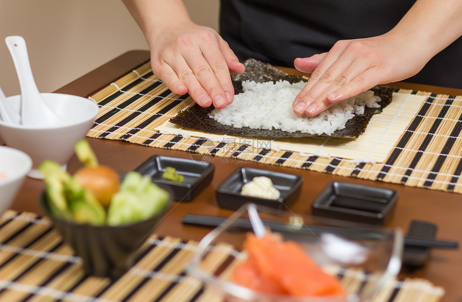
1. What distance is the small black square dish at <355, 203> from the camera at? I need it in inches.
Around 27.5 inches.
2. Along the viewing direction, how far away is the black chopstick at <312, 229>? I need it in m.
Around 0.598 meters.
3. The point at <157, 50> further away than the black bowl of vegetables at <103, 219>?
yes
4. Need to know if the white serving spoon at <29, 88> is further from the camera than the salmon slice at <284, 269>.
yes
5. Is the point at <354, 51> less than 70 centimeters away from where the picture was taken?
no
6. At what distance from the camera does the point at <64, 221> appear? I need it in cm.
Depth: 56.1 centimeters.
